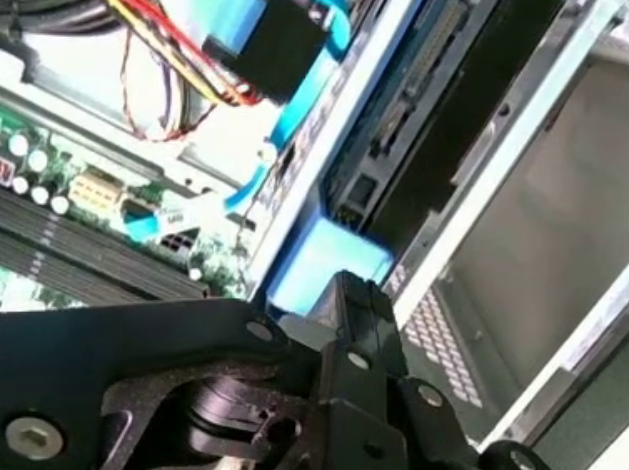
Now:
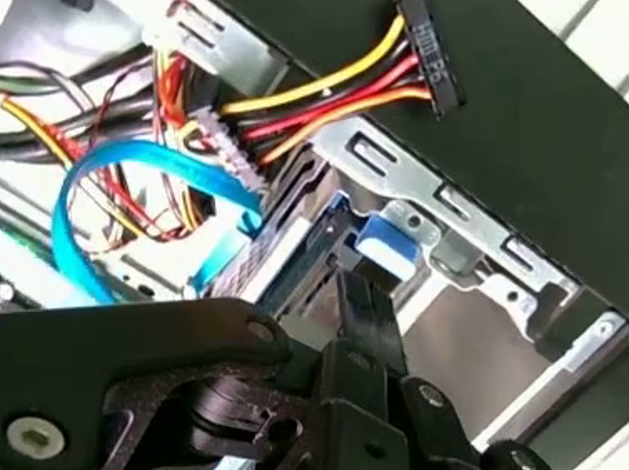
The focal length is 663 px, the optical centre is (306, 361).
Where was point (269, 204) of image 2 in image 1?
[353, 21]
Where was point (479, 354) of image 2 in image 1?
[619, 176]
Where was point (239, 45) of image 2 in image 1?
out of view
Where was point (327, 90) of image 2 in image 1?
out of view
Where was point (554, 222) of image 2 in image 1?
out of view
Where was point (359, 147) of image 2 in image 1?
out of view
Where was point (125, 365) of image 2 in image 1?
on the gripper
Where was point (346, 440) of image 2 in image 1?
on the gripper
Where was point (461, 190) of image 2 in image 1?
out of view
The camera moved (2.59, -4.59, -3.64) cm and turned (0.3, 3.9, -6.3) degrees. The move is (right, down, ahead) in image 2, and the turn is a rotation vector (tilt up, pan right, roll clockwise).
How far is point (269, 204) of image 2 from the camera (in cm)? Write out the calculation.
Match in image 1: (353, 21)
Lens distortion: small
Without the rotation = (353, 21) rotated by (-0.3, -3.9, 6.3) degrees = (344, 32)
Disparity in y = 32 − 204 = -172 px
Pixels from centre = 32 − 361 = -329 px
Depth = (focal length × move down − pixels from centre × move ahead) / disparity = (663 × (-4.59) − (-329) × (-3.64)) / (-172) = (-3043.17 − 1197.56) / (-172) = -4240.73 / (-172) = 24.7 cm
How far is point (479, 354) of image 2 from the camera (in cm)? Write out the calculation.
Match in image 1: (619, 176)
Lens distortion: small
Without the rotation = (619, 176) rotated by (-0.3, -3.9, 6.3) degrees = (583, 217)
Disparity in y = 217 − 354 = -137 px
Pixels from centre = 217 − 361 = -144 px
Depth = (focal length × move down − pixels from centre × move ahead) / disparity = (663 × (-4.59) − (-144) × (-3.64)) / (-137) = (-3043.17 − 524.16) / (-137) = -3567.33 / (-137) = 26.0 cm
